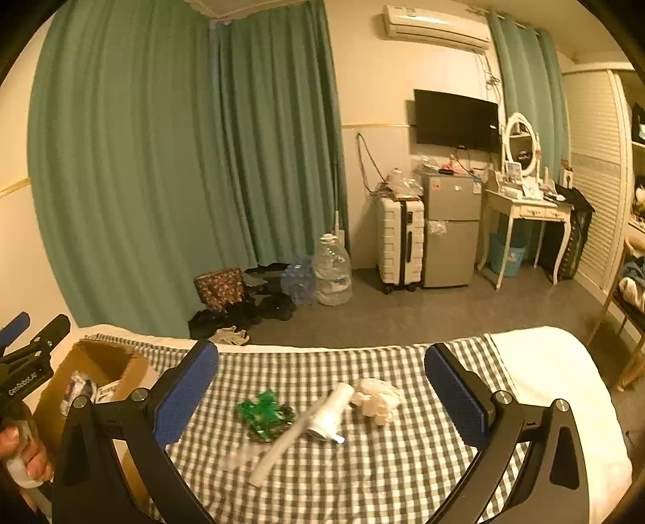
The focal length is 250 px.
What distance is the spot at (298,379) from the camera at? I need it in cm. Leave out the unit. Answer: 42.0
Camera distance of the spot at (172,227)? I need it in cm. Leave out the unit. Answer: 123.6
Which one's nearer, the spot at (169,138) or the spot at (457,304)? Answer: spot at (169,138)
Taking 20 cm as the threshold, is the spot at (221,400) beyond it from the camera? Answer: Yep
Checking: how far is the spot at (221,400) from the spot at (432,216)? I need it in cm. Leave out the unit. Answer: 148.6
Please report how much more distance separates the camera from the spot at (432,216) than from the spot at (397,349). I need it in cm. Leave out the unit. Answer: 98.4
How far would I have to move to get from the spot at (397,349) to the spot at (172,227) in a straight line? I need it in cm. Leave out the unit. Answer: 134.4
